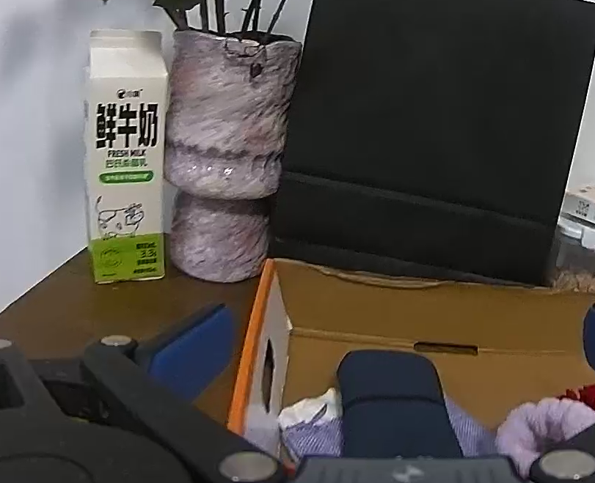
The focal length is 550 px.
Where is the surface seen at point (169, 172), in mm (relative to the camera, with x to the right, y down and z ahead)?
(-121, -61, 502)

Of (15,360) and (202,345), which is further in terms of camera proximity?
(202,345)

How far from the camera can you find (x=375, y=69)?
0.446 meters

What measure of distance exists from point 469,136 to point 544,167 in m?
0.071

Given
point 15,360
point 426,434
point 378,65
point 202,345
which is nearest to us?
point 15,360

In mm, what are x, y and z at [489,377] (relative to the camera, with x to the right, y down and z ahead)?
(159, 120, 439)

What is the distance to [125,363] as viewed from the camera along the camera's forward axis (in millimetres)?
95

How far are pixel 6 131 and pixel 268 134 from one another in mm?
437

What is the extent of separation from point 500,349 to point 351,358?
0.166 metres

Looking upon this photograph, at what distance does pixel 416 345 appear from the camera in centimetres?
47.7

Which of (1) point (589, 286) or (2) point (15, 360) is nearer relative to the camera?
(2) point (15, 360)

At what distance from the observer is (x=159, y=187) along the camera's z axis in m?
0.501

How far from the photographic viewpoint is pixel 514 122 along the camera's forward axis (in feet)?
1.406

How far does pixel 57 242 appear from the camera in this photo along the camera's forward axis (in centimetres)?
72.3

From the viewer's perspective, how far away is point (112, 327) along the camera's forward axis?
0.452 meters

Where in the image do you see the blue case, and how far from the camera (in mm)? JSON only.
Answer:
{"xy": [393, 407], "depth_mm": 334}

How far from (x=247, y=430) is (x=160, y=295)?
0.263 metres

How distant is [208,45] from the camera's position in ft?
1.463
